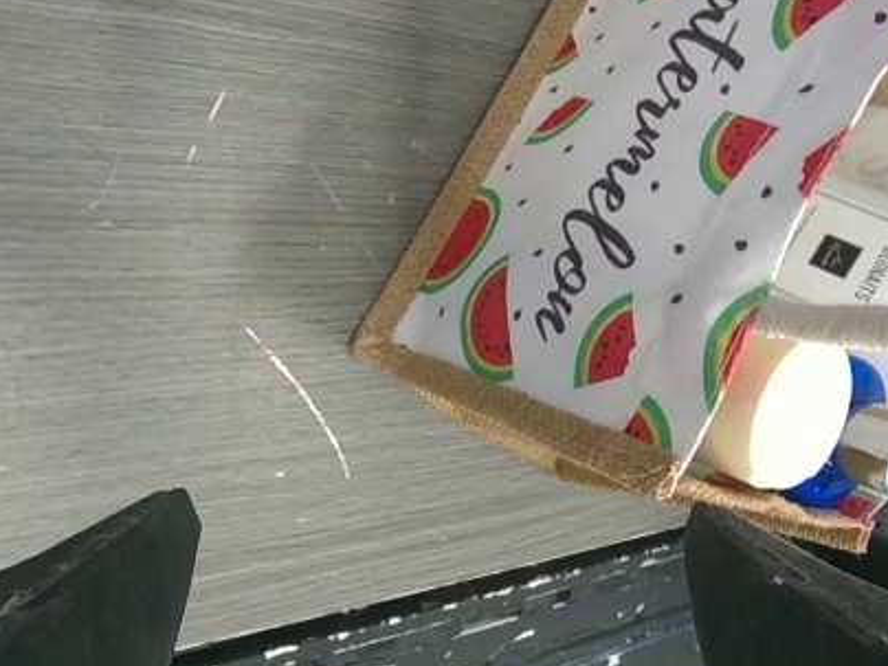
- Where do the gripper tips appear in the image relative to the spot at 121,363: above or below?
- below
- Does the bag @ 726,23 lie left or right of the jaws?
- right
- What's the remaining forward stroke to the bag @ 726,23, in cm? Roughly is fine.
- approximately 19cm
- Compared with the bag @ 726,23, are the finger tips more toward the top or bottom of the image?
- bottom
